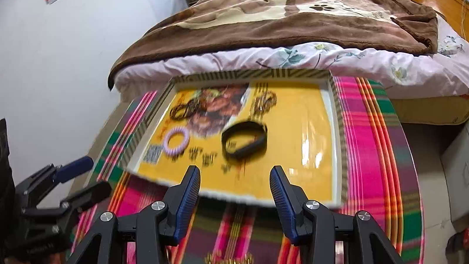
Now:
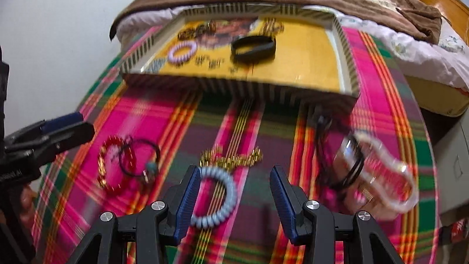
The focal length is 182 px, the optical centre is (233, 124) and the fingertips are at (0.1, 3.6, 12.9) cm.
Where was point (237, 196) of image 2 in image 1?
out of view
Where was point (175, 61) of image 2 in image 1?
[171, 154]
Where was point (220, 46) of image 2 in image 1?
[212, 133]
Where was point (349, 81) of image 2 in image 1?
[340, 177]
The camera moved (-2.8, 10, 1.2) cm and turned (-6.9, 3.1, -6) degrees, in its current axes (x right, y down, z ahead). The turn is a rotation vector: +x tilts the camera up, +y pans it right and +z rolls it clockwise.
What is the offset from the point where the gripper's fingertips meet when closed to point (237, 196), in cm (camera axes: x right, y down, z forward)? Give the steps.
Match in image 1: out of view, so can't triangulate
Estimated depth: about 14.6 cm
Right of the camera: about 0.4 cm
Down from the camera: about 6.1 cm
Offset = (right, down, depth) - fingertips = (0.4, 6.1, 14.6) - (0.1, 3.6, 12.9) = (0.3, 2.5, 1.7) cm
If I closed now, would that point be between the fingertips? no
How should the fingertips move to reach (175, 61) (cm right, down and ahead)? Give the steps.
Match in image 1: (171, 154)
Lens distortion: too large to triangulate
Estimated depth: about 26.0 cm
Right of the camera: about -8.9 cm
Down from the camera: about -9.8 cm
Offset = (right, down, depth) - fingertips = (-8.9, -9.8, 26.0) - (0.1, 3.6, 12.9) = (-9.0, -13.4, 13.1) cm
If I closed now, would that point be between the fingertips? no
